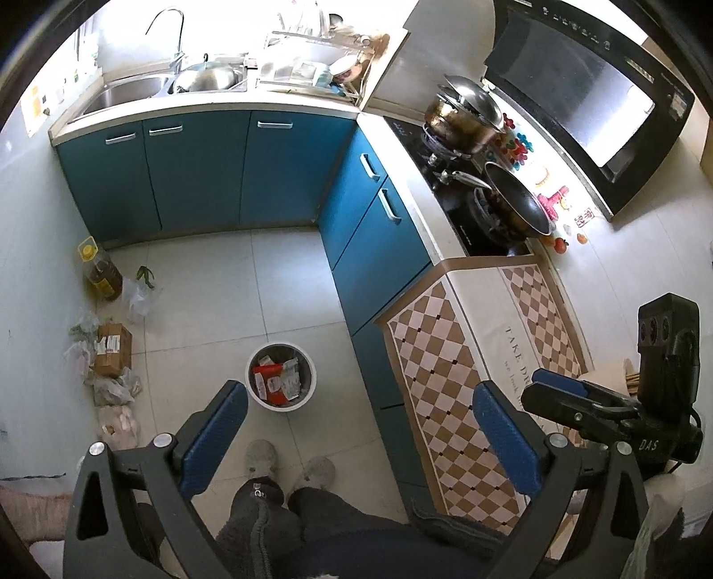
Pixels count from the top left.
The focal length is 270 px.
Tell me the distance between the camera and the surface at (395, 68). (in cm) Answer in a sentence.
Relative to the camera, the surface at (395, 68) sits at a depth of 69.9 cm.
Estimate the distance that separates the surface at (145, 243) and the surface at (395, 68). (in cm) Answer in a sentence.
Measured in 3D, the distance from the surface at (145, 243) to the surface at (395, 68) is 132.6 cm.
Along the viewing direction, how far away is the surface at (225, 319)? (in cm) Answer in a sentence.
The estimated depth of the surface at (225, 319) from the camera is 104.2 cm.
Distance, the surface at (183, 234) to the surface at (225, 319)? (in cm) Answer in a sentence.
The Euclidean distance from the surface at (183, 234) to the surface at (225, 319) measures 48.3 cm.
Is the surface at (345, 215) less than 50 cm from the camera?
no
